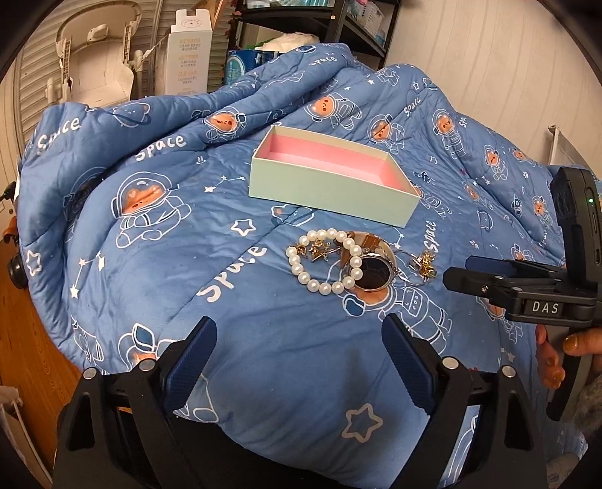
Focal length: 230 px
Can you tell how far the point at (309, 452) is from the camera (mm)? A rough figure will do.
Maybe 98 millimeters.
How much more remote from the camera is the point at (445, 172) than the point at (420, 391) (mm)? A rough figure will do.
By about 404 millimeters.
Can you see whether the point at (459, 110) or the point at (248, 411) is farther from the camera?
The point at (459, 110) is the more distant one.
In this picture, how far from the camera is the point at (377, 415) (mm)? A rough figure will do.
Roughly 113 millimeters.
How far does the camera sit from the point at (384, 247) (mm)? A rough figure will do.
Looks like 226 millimeters.
